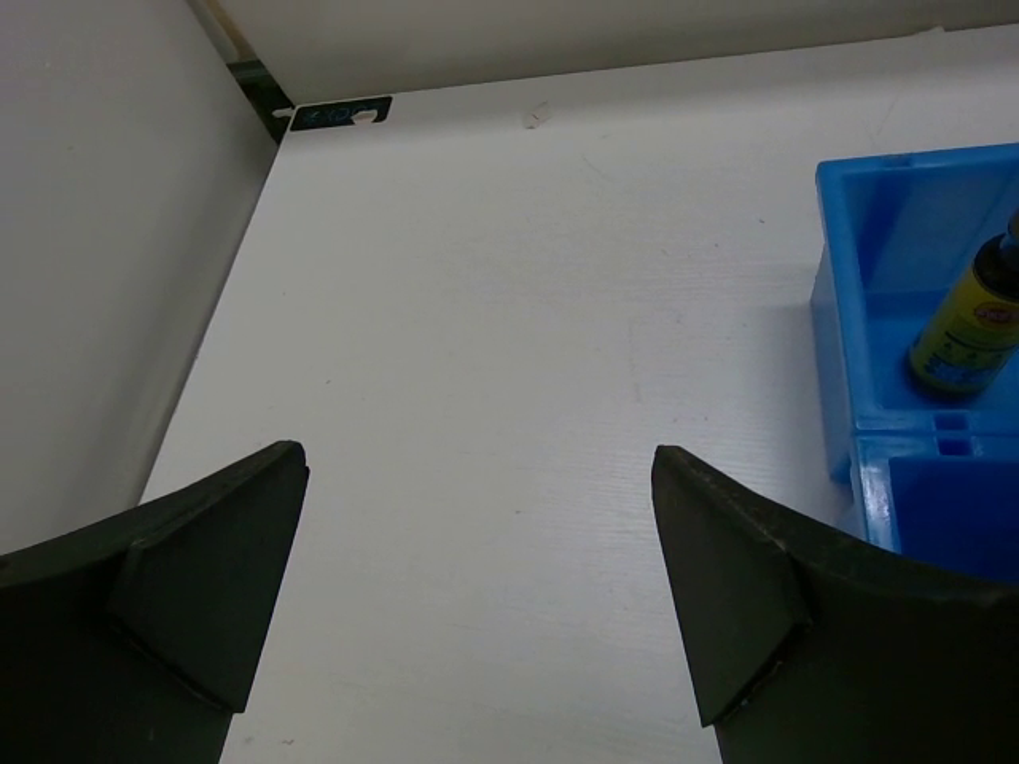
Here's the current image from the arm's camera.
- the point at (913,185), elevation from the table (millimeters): 100
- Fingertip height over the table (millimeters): 251
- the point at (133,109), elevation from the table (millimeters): 113
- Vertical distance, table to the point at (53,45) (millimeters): 182
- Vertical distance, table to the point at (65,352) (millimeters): 73
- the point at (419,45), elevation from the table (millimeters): 34
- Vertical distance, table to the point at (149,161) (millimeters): 80
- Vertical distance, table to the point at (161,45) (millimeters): 117
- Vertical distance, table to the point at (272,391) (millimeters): 0
